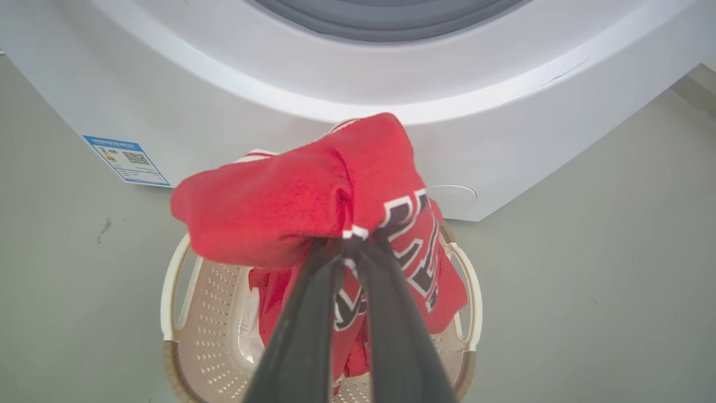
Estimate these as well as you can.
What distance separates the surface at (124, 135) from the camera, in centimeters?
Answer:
32.3 centimeters
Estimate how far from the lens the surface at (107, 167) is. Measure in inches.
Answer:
17.8 inches
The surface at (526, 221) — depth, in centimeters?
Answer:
56.9 centimeters
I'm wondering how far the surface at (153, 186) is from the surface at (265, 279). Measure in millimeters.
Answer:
263 millimeters
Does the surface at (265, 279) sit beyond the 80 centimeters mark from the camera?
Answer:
No
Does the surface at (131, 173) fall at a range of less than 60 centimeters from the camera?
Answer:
Yes
